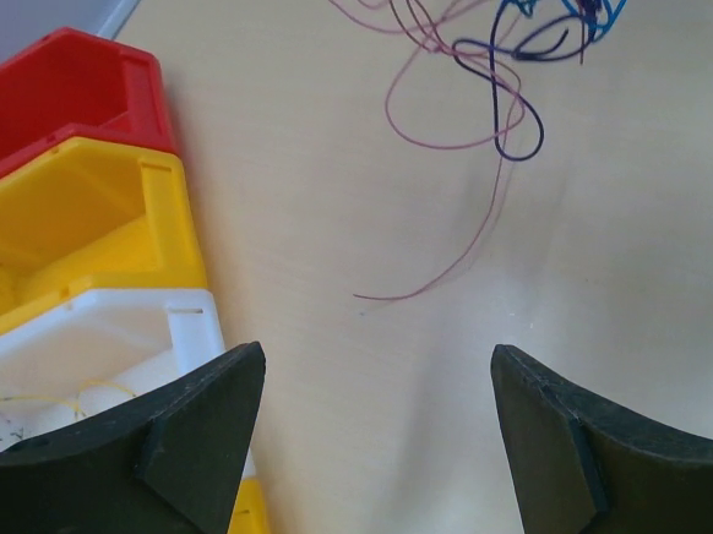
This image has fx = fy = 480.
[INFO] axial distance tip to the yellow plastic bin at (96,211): 200 mm.
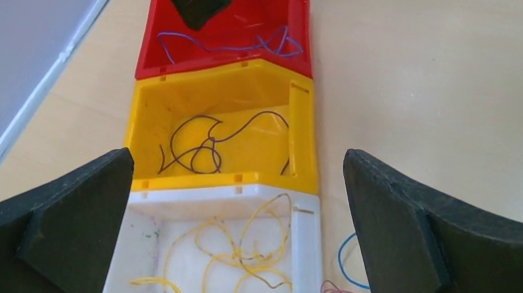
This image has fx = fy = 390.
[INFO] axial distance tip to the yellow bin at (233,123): 182 mm.
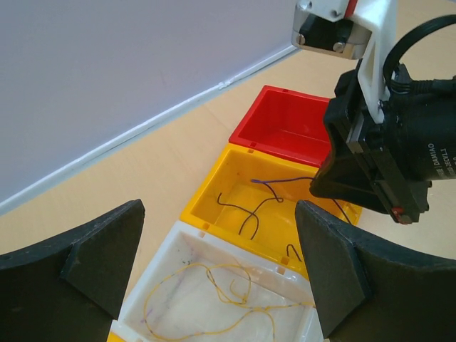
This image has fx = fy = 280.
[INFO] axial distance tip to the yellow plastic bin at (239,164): 166 mm.
